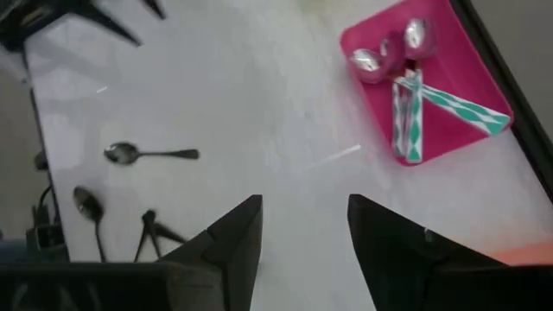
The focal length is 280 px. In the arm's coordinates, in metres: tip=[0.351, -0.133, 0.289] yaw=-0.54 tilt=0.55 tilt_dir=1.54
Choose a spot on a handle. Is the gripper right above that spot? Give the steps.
Handle: at (191, 154)
Spot straight below the gripper: (345, 193)
Gap right in the picture ≈ -0.245 m
Gap up in the picture ≈ 0.062 m
Picture right, in the arm's axes = (cos(yaw), sin(yaw)) = (cos(-0.54), sin(-0.54)) = (0.858, -0.514)
Picture up, in the arm's axes = (-sin(yaw), cos(yaw)) = (0.514, 0.858)
Move = gap right * picture right + gap up * picture up = -0.245 * (0.858, -0.514) + 0.062 * (0.514, 0.858) = (-0.178, 0.179) m
New position = tip + move = (0.351, -0.133) + (-0.178, 0.179) = (0.173, 0.046) m
Distance to move = sqrt((-0.178)^2 + 0.179^2) = 0.252 m
Lined up (within 0.02 m)? 0.252 >= 0.02, so no
